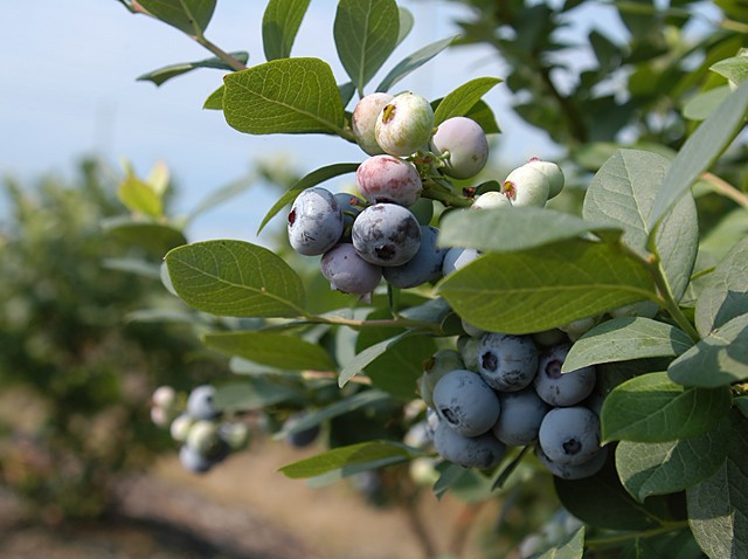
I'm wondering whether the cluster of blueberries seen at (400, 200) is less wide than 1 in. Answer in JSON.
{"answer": false}
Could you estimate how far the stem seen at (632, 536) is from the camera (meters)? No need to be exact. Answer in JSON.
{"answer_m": 0.34}
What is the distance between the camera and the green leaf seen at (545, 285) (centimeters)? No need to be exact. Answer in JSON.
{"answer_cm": 25}
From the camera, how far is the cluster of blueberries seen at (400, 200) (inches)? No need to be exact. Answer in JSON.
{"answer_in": 11}
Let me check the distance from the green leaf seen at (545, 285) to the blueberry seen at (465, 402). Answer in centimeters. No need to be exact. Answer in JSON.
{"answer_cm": 5}
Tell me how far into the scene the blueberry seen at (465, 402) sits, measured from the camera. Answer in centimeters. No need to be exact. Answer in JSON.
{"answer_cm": 29}
